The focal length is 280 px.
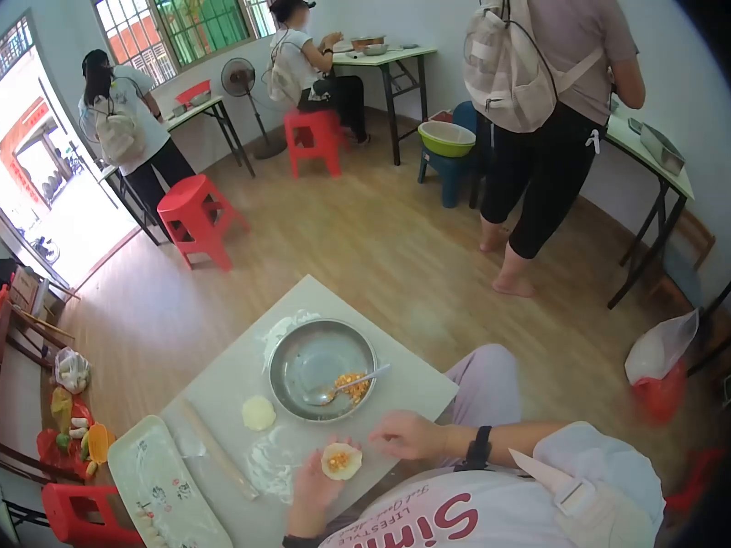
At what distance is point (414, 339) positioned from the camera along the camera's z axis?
107.9 cm

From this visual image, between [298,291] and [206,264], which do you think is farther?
[206,264]

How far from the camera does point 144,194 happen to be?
1138 mm

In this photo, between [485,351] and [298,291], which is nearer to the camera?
[485,351]

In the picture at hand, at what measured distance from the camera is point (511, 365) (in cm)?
51.5

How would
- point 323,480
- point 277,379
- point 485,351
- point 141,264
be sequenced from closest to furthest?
point 323,480, point 277,379, point 485,351, point 141,264

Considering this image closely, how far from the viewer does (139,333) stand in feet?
3.626

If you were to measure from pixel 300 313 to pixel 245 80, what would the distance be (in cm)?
182.8

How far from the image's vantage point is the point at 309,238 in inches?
55.59

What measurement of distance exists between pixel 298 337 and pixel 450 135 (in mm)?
1334

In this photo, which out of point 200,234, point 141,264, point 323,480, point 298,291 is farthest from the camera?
point 141,264

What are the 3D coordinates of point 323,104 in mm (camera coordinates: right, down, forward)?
(-228, -993, 1414)

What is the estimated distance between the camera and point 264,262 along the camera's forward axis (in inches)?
53.16

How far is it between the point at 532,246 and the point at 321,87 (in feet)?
4.234

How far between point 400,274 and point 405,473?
0.814m

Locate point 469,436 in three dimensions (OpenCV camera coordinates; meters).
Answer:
(0.178, 0.267, 0.384)

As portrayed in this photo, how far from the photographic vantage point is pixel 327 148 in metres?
1.567

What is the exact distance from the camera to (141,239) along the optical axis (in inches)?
65.45

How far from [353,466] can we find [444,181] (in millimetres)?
1331

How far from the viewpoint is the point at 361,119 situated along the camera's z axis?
1.732m

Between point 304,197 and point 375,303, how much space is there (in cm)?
85.2

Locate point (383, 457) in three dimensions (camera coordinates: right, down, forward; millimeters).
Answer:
(41, 331, 426)

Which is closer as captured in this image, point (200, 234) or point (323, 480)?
point (323, 480)
